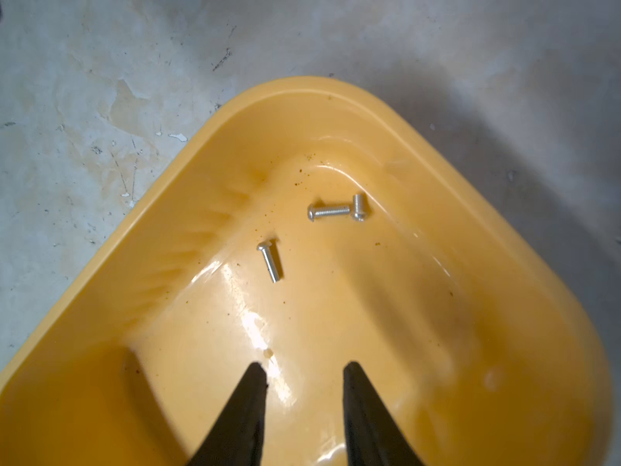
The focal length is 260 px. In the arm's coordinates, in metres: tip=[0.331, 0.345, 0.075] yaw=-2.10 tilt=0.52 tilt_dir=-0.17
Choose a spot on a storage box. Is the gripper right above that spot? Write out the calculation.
Storage box: pixel (194, 225)
Spot straight below the gripper: (317, 325)
Error right in the image: about -0.063 m
Error up in the image: about 0.054 m
Image right, in the arm's axes = (cos(yaw), sin(yaw)) = (cos(-2.10), sin(-2.10)) = (-0.505, -0.863)
Image up, in the arm's axes = (-sin(yaw), cos(yaw)) = (0.863, -0.505)
Move = error right * image right + error up * image up = -0.063 * (-0.505, -0.863) + 0.054 * (0.863, -0.505) = (0.078, 0.027) m
New position = tip + move = (0.331, 0.345) + (0.078, 0.027) = (0.409, 0.372) m
Distance to move = sqrt(0.078^2 + 0.027^2) = 0.083 m
Lined up (within 0.02 m)? 0.083 >= 0.02, so no
